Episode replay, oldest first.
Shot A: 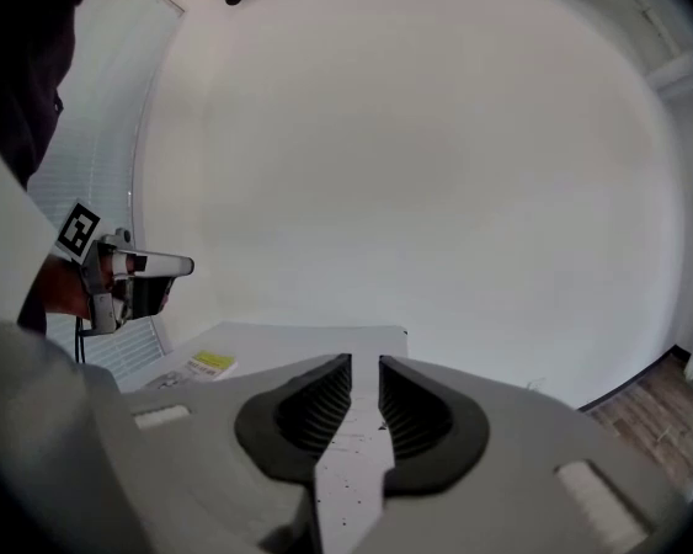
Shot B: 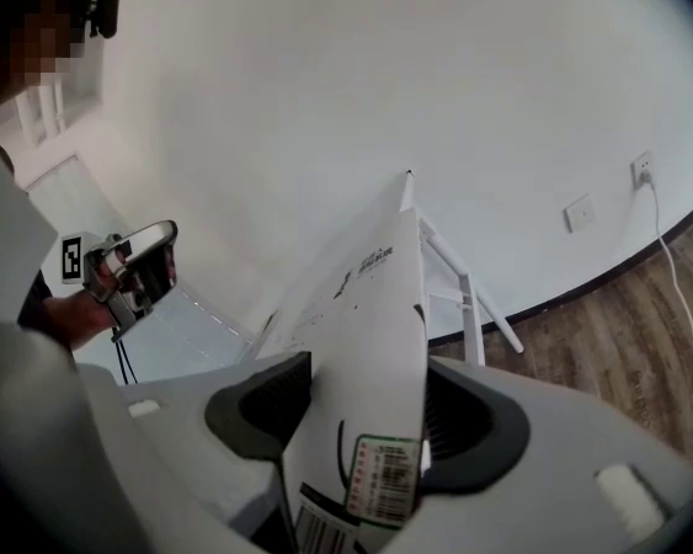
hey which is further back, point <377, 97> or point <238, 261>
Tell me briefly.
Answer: It's point <238, 261>.
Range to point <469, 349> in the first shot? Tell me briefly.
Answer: Maybe 50.5 centimeters.
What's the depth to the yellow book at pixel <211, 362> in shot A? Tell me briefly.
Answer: About 44.1 centimeters from the camera.
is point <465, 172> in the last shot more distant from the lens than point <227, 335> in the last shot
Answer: no
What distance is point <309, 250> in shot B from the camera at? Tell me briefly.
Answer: It's 63.5 centimeters away.
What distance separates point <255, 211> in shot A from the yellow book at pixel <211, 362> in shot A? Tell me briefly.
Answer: I get 48.9 centimeters.
